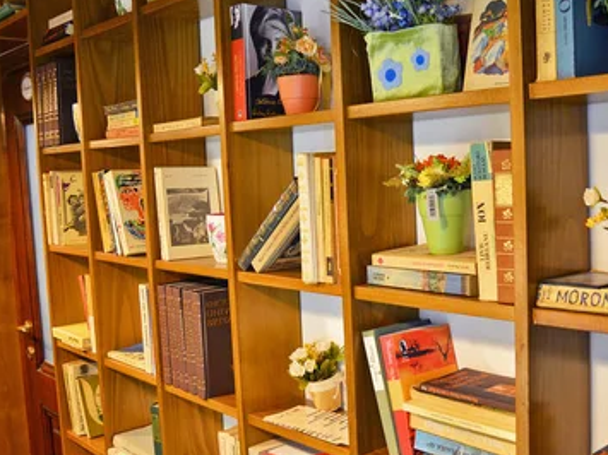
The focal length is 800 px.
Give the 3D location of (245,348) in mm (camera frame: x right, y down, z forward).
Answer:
(-140, 295, 1956)

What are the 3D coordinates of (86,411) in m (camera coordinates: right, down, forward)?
(-0.75, 0.64, 2.85)

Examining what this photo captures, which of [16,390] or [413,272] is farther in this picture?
[16,390]

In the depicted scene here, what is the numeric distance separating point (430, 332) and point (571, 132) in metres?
0.52

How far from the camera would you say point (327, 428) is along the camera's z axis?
176cm

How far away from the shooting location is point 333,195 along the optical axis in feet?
5.44

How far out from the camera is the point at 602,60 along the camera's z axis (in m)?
1.20

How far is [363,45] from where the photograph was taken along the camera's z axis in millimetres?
1565

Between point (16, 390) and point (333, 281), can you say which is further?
point (16, 390)

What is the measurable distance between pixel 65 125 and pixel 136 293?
24.0 inches

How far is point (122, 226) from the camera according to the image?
94.5 inches

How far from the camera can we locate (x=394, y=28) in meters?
1.45

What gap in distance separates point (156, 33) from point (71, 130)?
69cm

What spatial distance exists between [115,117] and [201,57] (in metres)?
0.33

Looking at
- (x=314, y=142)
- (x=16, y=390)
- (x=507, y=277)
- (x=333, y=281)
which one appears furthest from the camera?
(x=16, y=390)

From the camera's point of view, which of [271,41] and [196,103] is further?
[196,103]

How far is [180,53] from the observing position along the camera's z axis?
7.49 feet

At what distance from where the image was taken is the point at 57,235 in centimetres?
287

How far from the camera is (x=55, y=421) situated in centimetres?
354

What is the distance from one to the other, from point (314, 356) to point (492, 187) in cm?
77

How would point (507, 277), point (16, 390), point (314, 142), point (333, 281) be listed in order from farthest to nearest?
point (16, 390) > point (314, 142) > point (333, 281) > point (507, 277)

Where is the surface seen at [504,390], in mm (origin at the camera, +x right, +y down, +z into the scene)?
(373, 305, 1452)

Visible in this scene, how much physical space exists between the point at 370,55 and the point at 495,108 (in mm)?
252
